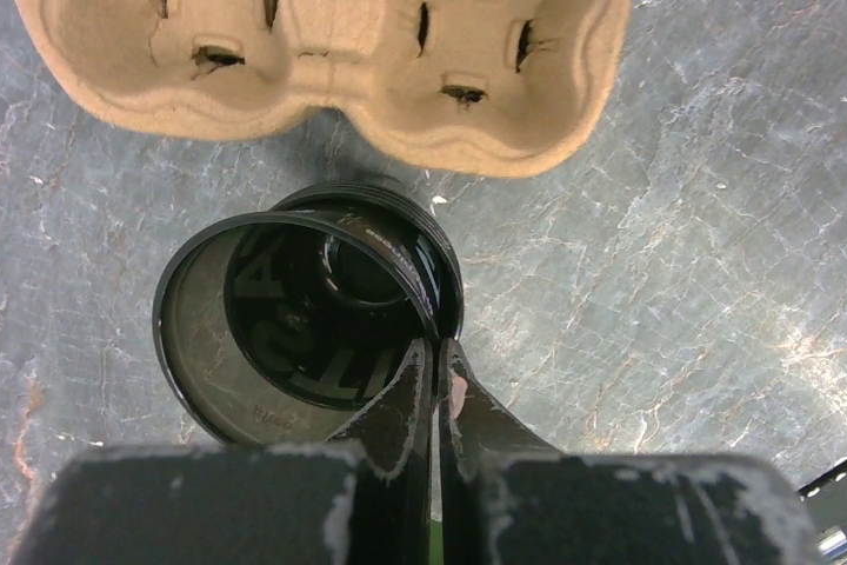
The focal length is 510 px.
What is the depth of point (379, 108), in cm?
19.9
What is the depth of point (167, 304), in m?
0.152
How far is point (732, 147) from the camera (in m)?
0.276
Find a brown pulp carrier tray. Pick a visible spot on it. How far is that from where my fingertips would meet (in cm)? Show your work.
Where the fingertips would meet: pixel (436, 347), depth ≈ 14.9 cm
Brown pulp carrier tray: pixel (467, 81), depth ≈ 22.5 cm
Forward = object depth - fingertip depth = 22.5 - 14.9 = 7.6 cm
Right of the fingertips ≈ 1.3 cm
Down from the fingertips ≈ -10.8 cm
Distance = √(forward² + right² + down²) = √(7.6² + 1.3² + (-10.8)²) = 13.3 cm
